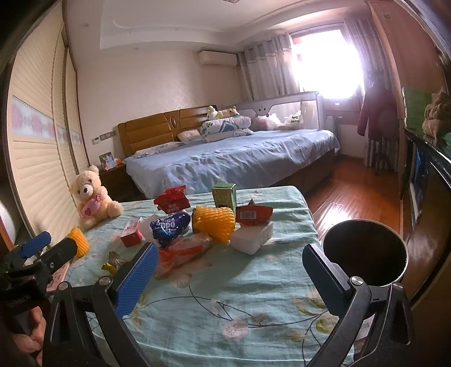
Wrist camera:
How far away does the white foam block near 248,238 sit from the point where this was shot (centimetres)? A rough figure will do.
roughly 28 cm
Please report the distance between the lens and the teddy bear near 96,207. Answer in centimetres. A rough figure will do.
roughly 47 cm
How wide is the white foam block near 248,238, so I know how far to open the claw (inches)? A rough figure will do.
roughly 2 in
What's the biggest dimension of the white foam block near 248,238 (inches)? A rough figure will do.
roughly 3 in
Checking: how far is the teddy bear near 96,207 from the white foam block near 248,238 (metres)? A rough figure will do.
roughly 0.53 m
